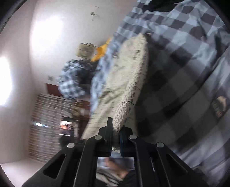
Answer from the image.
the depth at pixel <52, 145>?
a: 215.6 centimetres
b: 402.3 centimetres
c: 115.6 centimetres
a: 215.6 centimetres
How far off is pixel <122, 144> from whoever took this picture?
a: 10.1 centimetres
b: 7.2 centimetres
b: 7.2 centimetres
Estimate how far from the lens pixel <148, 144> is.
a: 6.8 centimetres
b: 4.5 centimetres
a: 6.8 centimetres
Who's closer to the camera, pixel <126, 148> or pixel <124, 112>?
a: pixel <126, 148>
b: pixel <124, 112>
a: pixel <126, 148>
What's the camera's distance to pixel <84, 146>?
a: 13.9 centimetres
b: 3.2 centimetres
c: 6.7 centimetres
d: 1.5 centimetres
c: 6.7 centimetres
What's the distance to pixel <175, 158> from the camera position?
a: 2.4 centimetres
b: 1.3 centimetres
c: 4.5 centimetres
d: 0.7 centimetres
c: 4.5 centimetres
